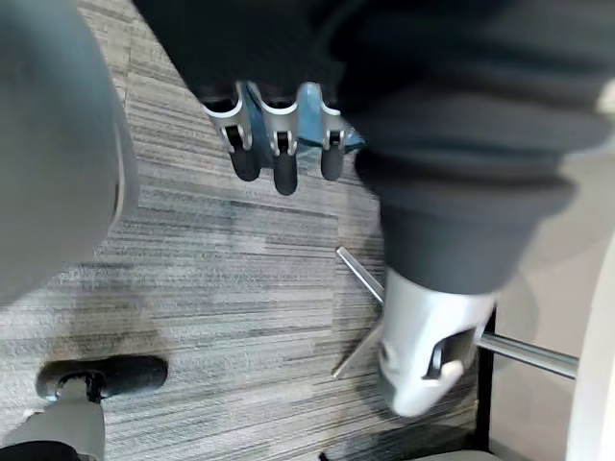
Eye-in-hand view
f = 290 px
Point (x=533, y=255) farther than point (x=213, y=356) by?
A) 0.278m
B) 0.574m
C) 0.399m
A
distance camera point (x=349, y=373)
A) 0.183m
B) 0.743m
C) 0.369m
B
Of point (x=383, y=430) and point (x=27, y=248), which lies nearer to the camera?
A) point (x=383, y=430)
B) point (x=27, y=248)
B
between point (x=436, y=45) and point (x=107, y=341) which is further from camera
A) point (x=436, y=45)
B) point (x=107, y=341)
B
